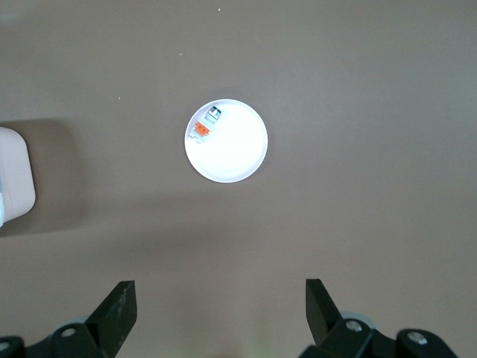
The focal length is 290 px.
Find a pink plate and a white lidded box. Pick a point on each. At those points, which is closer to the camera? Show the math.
Pink plate: pixel (238, 152), depth ~ 66.0 cm
White lidded box: pixel (13, 175), depth ~ 57.4 cm
Comparison: 57.4 < 66.0
Closer to the camera: white lidded box
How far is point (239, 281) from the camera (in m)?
0.696
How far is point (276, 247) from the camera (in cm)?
69.0
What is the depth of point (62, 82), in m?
0.634
